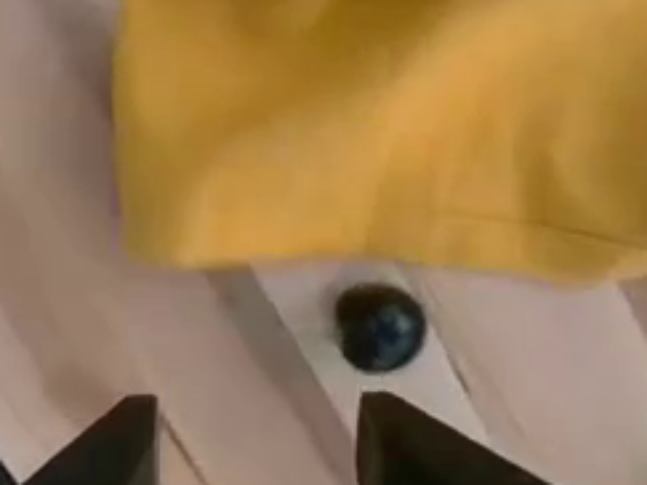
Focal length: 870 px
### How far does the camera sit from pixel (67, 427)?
~247 mm

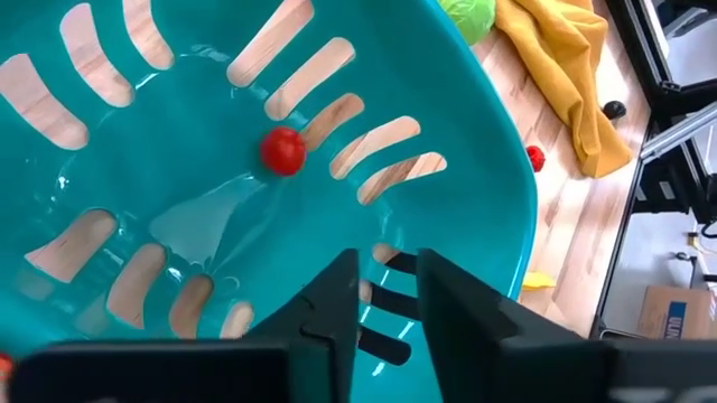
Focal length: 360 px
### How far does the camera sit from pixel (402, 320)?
~211 mm

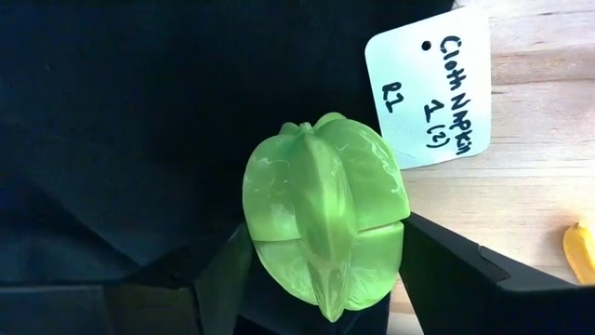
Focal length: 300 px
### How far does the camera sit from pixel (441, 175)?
~117 mm

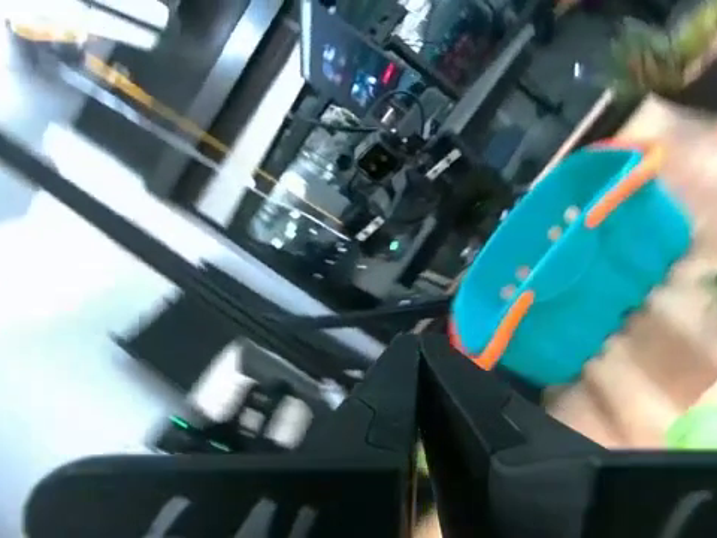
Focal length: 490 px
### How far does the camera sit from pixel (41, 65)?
~2131 mm

